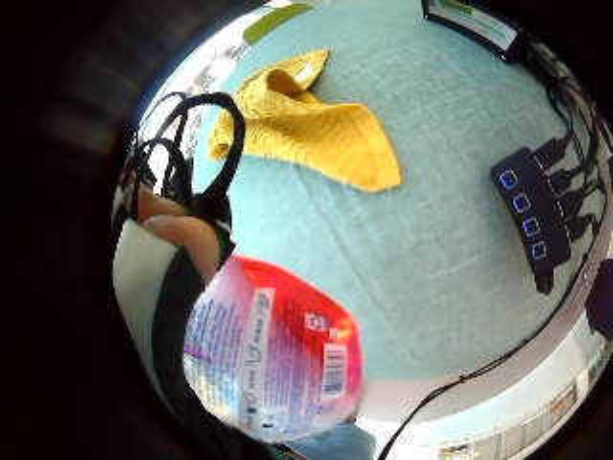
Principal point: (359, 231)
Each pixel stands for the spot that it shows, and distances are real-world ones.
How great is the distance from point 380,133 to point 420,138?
32 mm

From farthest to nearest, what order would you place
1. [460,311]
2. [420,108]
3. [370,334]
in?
[370,334], [460,311], [420,108]

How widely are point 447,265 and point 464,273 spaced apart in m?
0.020

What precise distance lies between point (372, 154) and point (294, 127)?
3.08 inches

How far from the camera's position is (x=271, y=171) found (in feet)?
0.508

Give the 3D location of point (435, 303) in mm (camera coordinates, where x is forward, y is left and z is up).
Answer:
(132, -75, -70)

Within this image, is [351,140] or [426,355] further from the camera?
[426,355]

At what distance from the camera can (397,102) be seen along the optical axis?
10.1cm

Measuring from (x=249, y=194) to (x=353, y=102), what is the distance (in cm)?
17.0

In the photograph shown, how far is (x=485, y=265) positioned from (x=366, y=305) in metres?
0.125

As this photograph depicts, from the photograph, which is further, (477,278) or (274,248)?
(274,248)

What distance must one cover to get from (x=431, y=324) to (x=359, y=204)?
0.146 meters

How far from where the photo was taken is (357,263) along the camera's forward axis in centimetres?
14.6

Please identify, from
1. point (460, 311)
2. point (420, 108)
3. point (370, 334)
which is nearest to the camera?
point (420, 108)

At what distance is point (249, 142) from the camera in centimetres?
12.7

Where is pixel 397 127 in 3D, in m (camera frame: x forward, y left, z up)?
(0.107, -0.031, 0.085)

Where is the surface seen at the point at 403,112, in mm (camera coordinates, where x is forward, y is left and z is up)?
(102, -36, 99)

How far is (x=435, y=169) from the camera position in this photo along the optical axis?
0.351ft

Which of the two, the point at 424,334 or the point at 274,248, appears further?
the point at 274,248

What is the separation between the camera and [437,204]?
113 mm

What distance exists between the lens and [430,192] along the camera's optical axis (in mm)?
113

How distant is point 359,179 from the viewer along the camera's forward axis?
118mm

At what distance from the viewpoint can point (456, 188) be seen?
4.13 inches
